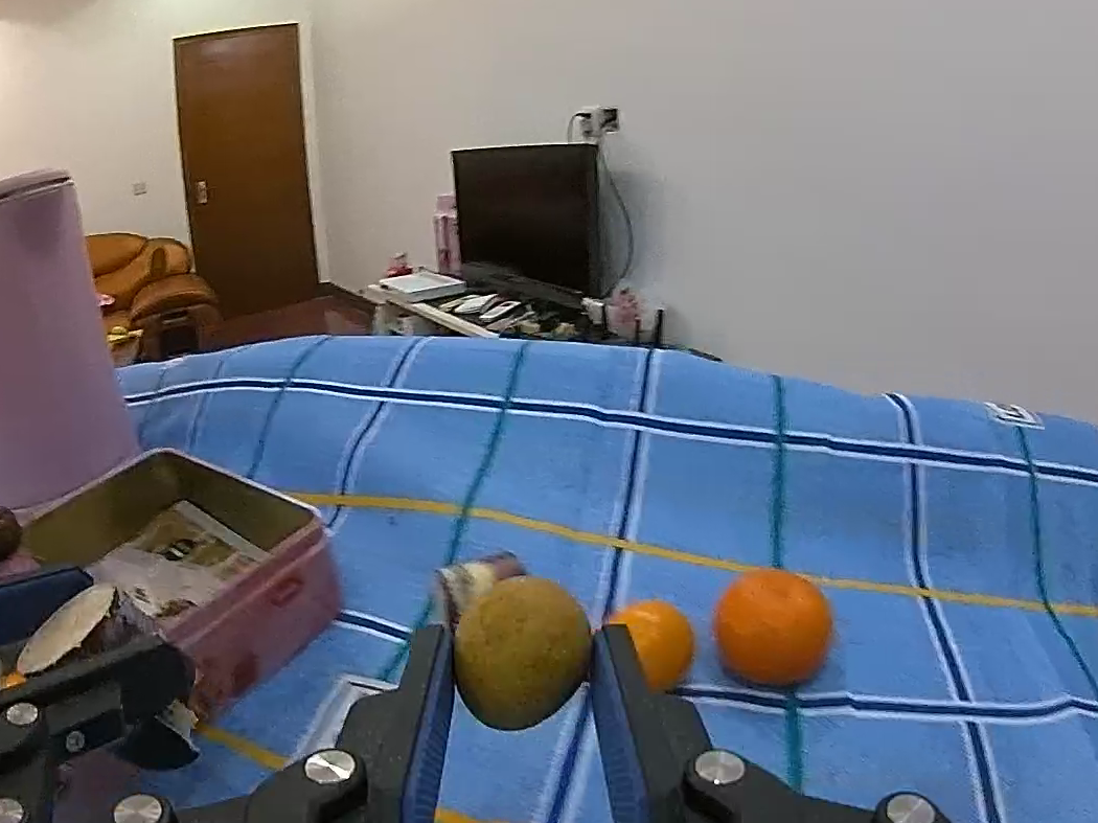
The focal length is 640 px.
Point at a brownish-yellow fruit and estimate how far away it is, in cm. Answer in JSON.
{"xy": [523, 638], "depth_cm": 11.0}
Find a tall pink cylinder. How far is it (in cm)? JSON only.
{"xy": [18, 317], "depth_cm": 30.4}
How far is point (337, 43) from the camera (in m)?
3.114
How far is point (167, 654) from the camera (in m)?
0.135
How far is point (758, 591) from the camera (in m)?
0.226
